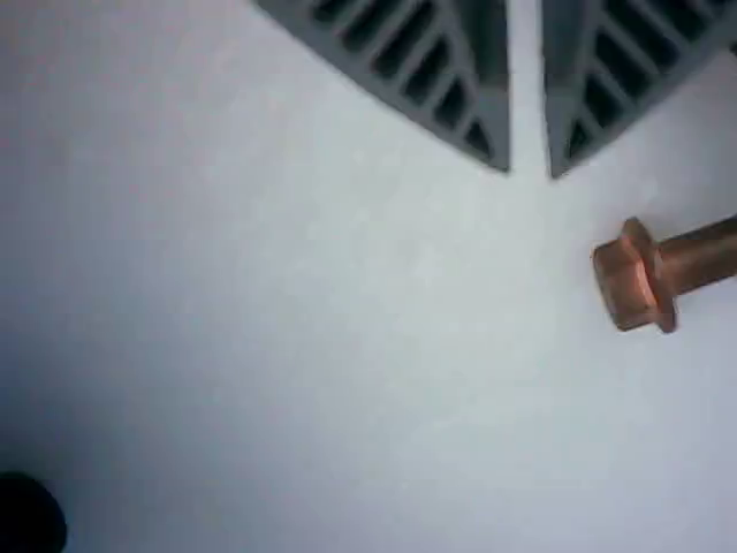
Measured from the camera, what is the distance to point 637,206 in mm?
220

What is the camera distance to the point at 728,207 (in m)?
0.217

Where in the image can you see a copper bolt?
[662, 271]

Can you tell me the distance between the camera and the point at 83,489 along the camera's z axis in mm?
182
